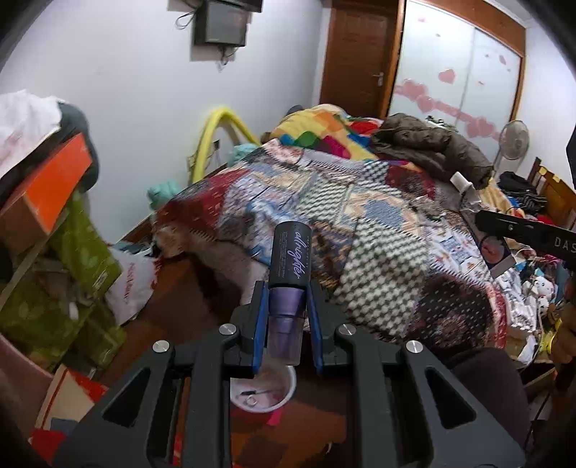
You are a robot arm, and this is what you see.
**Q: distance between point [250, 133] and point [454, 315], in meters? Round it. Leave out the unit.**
1.7

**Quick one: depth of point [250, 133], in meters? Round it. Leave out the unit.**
1.6

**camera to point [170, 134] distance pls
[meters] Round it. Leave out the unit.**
1.0

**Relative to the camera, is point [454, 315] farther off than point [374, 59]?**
no

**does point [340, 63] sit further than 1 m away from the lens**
yes

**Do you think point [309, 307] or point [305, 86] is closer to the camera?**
point [309, 307]

